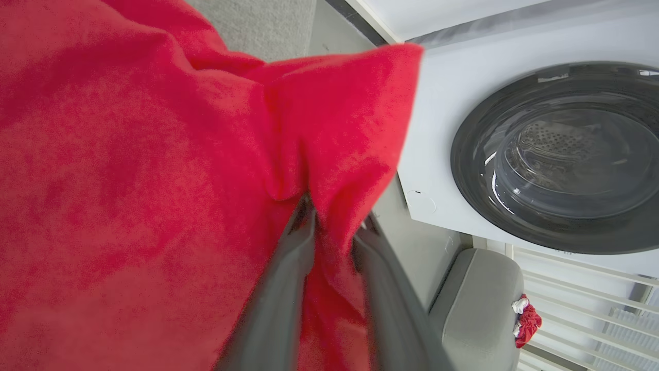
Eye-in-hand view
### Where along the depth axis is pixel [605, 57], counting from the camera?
35.0 cm

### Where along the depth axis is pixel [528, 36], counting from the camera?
39.4 cm

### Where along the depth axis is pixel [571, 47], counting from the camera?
37.0 cm

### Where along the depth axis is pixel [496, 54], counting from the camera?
43.1 cm

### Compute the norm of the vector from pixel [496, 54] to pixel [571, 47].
10.3 cm

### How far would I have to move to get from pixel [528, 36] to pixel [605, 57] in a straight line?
11.0 cm

